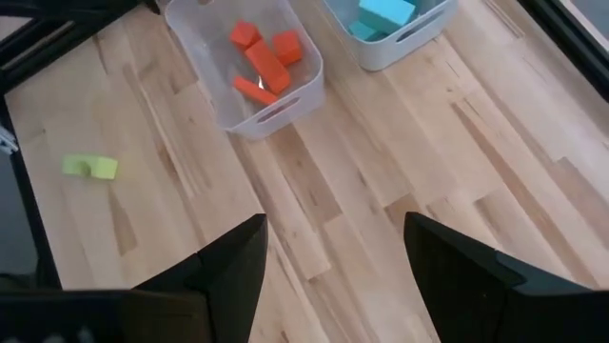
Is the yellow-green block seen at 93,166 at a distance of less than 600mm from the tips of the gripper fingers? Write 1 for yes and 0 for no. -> 1
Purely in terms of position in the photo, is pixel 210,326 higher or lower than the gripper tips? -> lower
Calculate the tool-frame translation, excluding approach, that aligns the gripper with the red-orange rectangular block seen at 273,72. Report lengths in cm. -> left by 5.9cm; up by 3.6cm
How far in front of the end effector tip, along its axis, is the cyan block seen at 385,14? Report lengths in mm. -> approx. 310mm
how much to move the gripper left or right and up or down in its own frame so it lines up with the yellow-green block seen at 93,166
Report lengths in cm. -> left by 31.3cm; down by 8.6cm
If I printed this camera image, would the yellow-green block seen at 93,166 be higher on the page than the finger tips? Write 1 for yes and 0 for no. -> 1
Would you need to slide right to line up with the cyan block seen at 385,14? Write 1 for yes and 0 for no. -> 1
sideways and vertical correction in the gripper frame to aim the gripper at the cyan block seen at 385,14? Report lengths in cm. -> right by 7.7cm; up by 10.3cm
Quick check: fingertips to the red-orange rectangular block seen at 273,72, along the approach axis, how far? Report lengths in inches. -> approx. 12.4in
